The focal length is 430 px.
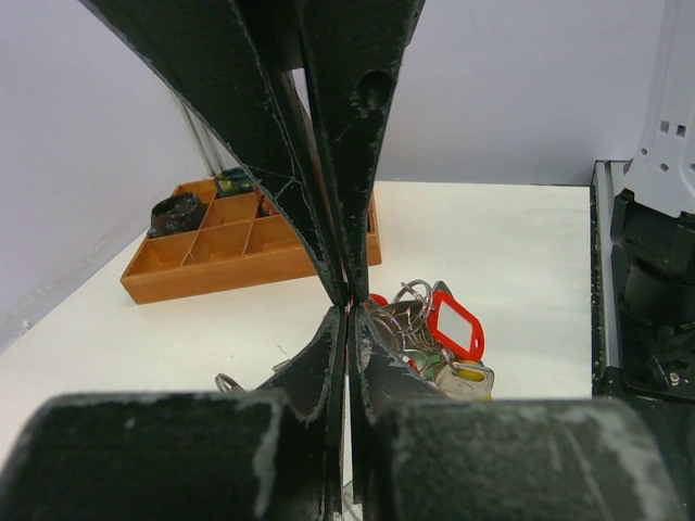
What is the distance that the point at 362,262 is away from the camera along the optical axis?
0.127 m

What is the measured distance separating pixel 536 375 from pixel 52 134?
0.721 m

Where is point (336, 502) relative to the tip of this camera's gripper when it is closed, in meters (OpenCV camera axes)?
(-0.001, 0.023, -0.077)

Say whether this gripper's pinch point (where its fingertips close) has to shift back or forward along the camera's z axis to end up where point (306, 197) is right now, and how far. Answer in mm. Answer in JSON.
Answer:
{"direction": "back", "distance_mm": 43}

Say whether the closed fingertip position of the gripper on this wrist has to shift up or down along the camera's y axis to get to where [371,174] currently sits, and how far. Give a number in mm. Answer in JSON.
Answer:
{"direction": "up", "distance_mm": 40}

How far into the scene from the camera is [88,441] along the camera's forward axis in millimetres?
31

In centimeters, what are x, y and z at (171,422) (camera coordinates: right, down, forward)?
(-1.4, 1.3, 3.2)

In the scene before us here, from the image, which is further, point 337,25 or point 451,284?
point 451,284

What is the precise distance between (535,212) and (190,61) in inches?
22.62

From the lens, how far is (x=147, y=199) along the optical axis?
78.3cm

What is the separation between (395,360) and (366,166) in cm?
4.6

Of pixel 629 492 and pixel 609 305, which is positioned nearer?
pixel 629 492

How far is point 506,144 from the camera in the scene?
0.672m

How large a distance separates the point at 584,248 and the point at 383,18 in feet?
1.676

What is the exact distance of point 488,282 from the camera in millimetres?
491

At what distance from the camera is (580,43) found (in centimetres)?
55.3

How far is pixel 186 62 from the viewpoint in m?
0.074

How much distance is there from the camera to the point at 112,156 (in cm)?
71.2

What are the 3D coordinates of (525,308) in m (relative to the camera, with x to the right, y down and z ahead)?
(0.182, 0.052, 0.450)

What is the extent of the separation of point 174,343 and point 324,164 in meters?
0.482

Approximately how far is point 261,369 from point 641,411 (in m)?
0.353

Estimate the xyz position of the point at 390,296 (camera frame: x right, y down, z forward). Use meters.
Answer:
(0.043, 0.044, 0.504)

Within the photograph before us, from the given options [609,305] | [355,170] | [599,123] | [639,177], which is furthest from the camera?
[599,123]

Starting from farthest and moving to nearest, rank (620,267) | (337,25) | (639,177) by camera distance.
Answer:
(620,267) → (639,177) → (337,25)

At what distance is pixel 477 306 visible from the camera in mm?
466

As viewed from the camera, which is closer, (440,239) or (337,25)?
(337,25)

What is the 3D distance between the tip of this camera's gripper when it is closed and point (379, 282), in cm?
37.9
